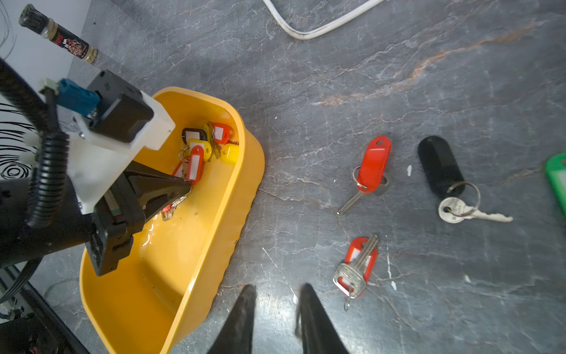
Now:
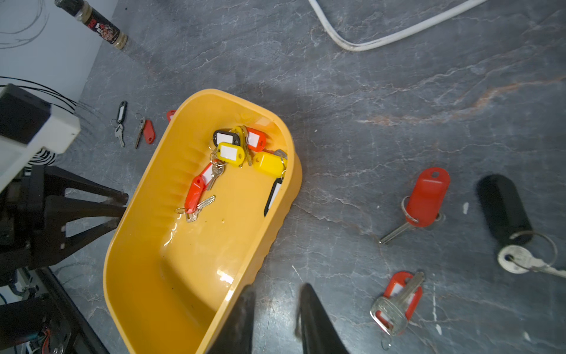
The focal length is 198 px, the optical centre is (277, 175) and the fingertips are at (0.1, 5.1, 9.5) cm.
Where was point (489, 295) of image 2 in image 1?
[434, 246]
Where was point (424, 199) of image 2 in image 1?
[371, 167]
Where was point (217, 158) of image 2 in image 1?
[186, 155]
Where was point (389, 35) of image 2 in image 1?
[334, 21]
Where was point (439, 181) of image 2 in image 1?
[383, 148]
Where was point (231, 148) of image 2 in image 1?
[198, 144]
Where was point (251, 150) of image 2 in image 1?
[218, 143]
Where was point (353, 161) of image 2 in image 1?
[310, 141]
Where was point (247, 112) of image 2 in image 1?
[207, 105]
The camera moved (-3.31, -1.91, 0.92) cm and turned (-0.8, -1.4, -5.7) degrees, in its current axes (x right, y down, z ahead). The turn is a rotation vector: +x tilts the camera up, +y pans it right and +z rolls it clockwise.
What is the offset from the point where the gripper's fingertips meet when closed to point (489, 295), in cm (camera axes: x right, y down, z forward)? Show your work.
In image 1: (434, 246)
Lens distortion: small
With the camera's turn undone = (434, 246) rotated by (0.8, 1.4, 5.7) degrees = (433, 260)
Disparity in x = 433 - 489 = -56 px
Pixels from centre = 433 - 277 = 156 px
Depth = (focal length * move right - pixels from centre * move ahead) / disparity = (198 * (-3.31) - 156 * 0.92) / (-56) = (-655.38 - 143.52) / (-56) = -798.9 / (-56) = 14.3 cm
Right of the camera: about 15.4 cm
Down from the camera: about 8.1 cm
Offset = (right, down, depth) - fingertips = (15.4, 8.1, 14.3) - (0.1, 5.1, 9.5) = (15.3, 3.0, 4.8) cm
Between the fingers? no
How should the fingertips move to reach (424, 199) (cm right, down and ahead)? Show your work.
In image 1: (371, 167)
Lens distortion: small
With the camera's turn undone = (371, 167) rotated by (0.8, 1.4, 5.7) degrees = (377, 174)
Disparity in x = 377 - 424 = -47 px
Pixels from centre = 377 - 277 = 100 px
Depth = (focal length * move right - pixels from centre * move ahead) / disparity = (198 * (-3.31) - 100 * 0.92) / (-47) = (-655.38 - 92) / (-47) = -747.38 / (-47) = 15.9 cm
Right of the camera: about 11.9 cm
Down from the camera: about 1.8 cm
Offset = (right, down, depth) - fingertips = (11.9, 1.8, 15.9) - (0.1, 5.1, 9.5) = (11.8, -3.3, 6.4) cm
Between the fingers? no
